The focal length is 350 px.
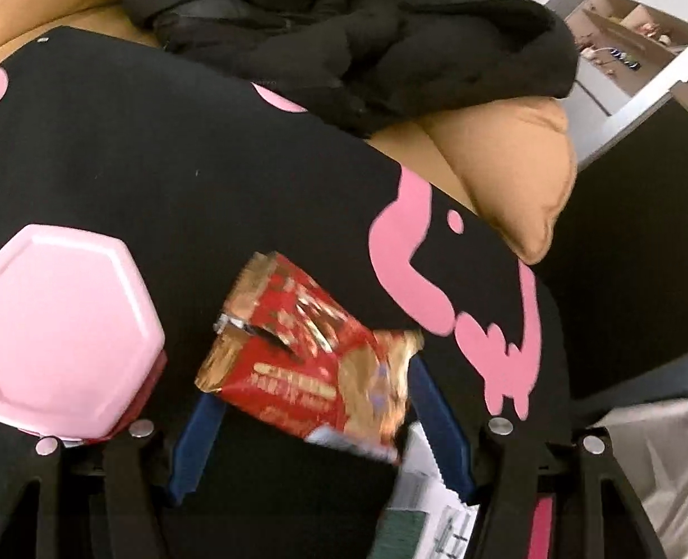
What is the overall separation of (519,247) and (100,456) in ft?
1.166

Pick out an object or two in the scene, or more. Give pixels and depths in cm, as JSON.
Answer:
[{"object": "pink hexagonal box", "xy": [64, 323], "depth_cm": 6.6}]

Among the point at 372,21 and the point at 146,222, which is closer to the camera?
the point at 146,222

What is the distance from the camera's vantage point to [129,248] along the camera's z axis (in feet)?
0.376

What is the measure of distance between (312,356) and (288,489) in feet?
0.189

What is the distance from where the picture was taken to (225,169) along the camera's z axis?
0.501ft

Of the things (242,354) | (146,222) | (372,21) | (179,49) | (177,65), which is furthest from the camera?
(372,21)

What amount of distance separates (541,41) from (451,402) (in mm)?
288

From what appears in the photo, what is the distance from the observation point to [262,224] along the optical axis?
155 millimetres

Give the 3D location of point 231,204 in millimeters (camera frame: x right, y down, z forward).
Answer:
(-51, -34, 149)

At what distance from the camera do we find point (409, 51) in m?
0.277

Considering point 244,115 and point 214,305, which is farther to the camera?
point 244,115

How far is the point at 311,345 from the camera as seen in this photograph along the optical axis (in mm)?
116

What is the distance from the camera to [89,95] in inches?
4.74

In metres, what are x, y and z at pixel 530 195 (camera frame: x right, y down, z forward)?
(0.180, -0.079, 0.290)

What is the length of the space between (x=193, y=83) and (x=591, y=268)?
23.70 inches

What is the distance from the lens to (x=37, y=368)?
58 millimetres

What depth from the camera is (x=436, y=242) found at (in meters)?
0.235
